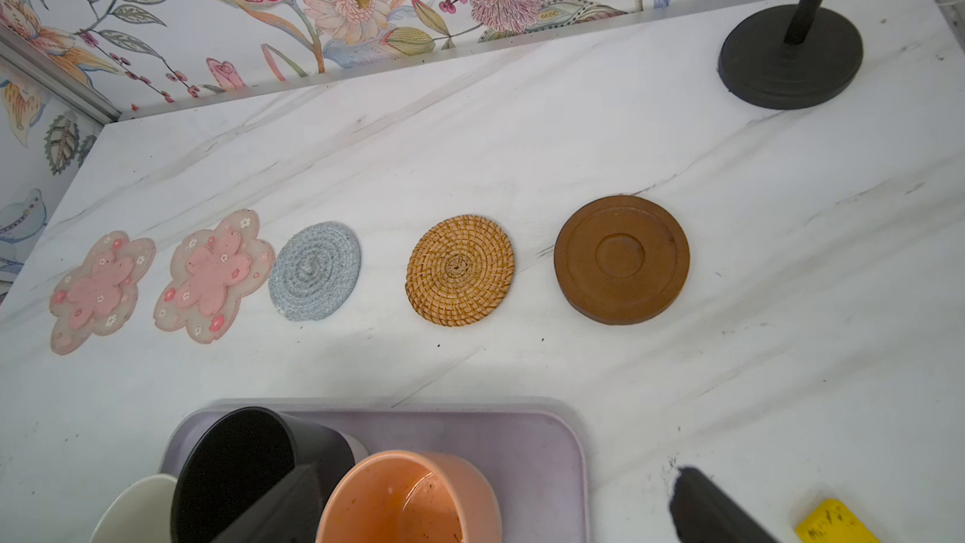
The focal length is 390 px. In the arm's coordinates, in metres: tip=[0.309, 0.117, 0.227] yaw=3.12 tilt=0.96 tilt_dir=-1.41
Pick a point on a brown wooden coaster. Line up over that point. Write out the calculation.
Brown wooden coaster: pixel (622, 251)
Where the gripper would land: (571, 494)
Error right in the image ≈ 0.057 m
Error up in the image ≈ 0.172 m
Image right, in the arm's axes = (cos(yaw), sin(yaw)) = (cos(3.12), sin(3.12)) = (-1.000, 0.022)
Image up, in the arm's axes = (-sin(yaw), cos(yaw)) = (-0.022, -1.000)
Move = error right × image right + error up × image up = 0.057 × (-1.000, 0.022) + 0.172 × (-0.022, -1.000) = (-0.061, -0.171) m
Goal = tip + move = (0.309, 0.117) + (-0.061, -0.171) = (0.248, -0.054) m
Length of the move = √((-0.061)² + (-0.171)²) = 0.182 m
Lined up to begin with (within 0.02 m)? 0.182 ≥ 0.02, so no
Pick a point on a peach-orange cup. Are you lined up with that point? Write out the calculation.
Peach-orange cup: pixel (409, 530)
Where the gripper would land: (571, 494)
Error right in the image ≈ -0.118 m
Error up in the image ≈ -0.024 m
Image right, in the arm's axes = (cos(yaw), sin(yaw)) = (cos(3.12), sin(3.12)) = (-1.000, 0.022)
Image up, in the arm's axes = (-sin(yaw), cos(yaw)) = (-0.022, -1.000)
Move = error right × image right + error up × image up = -0.118 × (-1.000, 0.022) + (-0.024) × (-0.022, -1.000) = (0.119, 0.021) m
Goal = tip + move = (0.309, 0.117) + (0.119, 0.021) = (0.428, 0.138) m
Length of the move = √(0.119² + 0.021²) = 0.121 m
Lined up (within 0.02 m)? 0.121 ≥ 0.02, so no
